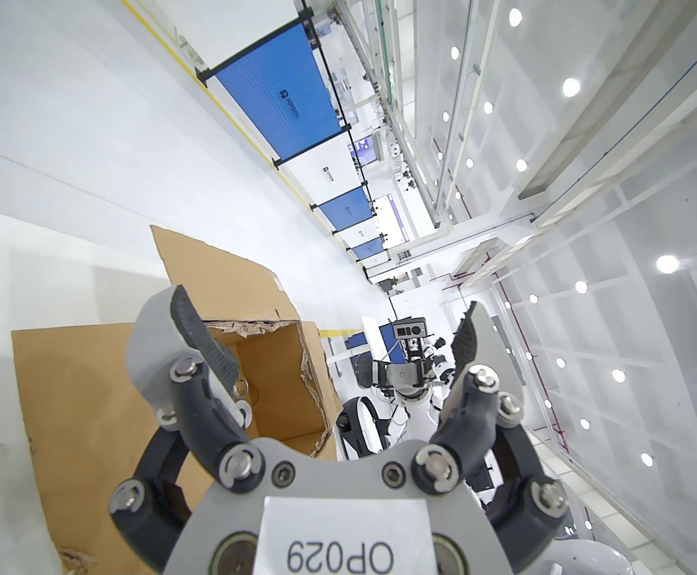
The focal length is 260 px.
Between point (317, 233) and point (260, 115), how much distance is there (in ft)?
6.989

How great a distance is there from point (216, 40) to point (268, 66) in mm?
512

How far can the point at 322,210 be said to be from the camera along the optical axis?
512.8 centimetres

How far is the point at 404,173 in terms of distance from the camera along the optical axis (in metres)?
7.039

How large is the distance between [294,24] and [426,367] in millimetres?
3122

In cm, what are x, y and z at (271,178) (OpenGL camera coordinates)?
(-88.3, 152.6, -342.7)

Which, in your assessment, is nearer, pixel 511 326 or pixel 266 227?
pixel 266 227

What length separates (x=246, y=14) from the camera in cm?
200.4

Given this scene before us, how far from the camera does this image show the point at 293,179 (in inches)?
168.63

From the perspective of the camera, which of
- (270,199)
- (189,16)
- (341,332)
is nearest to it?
(189,16)

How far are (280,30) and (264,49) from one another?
0.734ft

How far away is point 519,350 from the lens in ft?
28.713

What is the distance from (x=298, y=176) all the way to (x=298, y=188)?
0.297 meters

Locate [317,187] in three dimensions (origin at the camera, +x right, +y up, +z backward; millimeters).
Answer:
(-367, 1882, -4571)

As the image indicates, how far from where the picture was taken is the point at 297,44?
235.7cm

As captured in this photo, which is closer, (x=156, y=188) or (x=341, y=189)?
(x=156, y=188)

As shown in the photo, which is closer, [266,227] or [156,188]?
[156,188]

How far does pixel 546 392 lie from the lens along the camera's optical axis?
8284 mm

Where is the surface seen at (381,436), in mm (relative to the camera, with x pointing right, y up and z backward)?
(432, -1422, -2568)

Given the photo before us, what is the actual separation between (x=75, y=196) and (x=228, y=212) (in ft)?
3.902

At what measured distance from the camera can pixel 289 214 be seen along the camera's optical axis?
363.8 centimetres

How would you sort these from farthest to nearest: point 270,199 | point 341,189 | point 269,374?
point 341,189 > point 270,199 > point 269,374

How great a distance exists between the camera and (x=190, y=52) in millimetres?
2179
